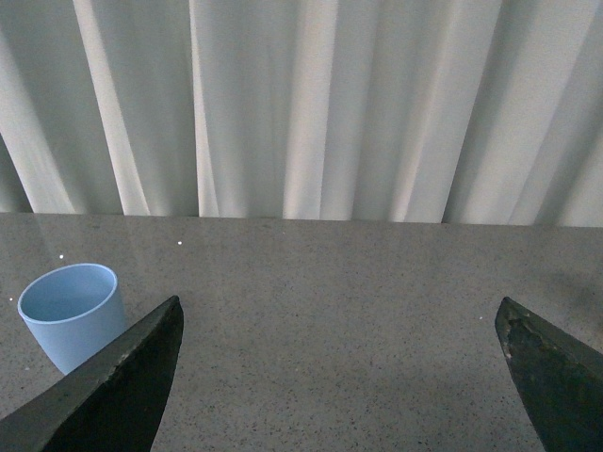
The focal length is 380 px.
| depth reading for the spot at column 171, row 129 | 60cm |
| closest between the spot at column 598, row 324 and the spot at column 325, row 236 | the spot at column 598, row 324 |
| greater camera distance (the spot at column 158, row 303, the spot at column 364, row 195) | the spot at column 364, row 195 |
